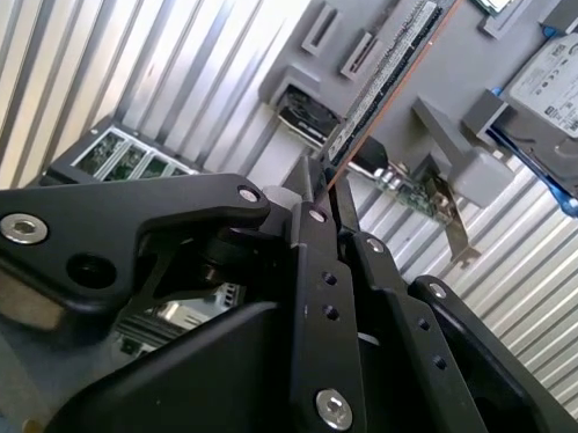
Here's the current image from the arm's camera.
farther item, the point at (x=341, y=412) vs the point at (x=122, y=156):
The point at (x=122, y=156)
distance the point at (x=68, y=273) to the point at (x=122, y=156):
12.6 in
the point at (x=423, y=277) distance to camera:
4.6 in
